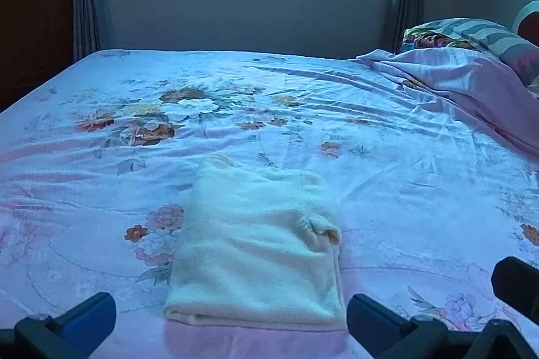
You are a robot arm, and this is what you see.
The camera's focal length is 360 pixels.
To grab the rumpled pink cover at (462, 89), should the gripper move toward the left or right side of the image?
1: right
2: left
1
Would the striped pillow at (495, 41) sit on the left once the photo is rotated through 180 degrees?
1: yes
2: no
1
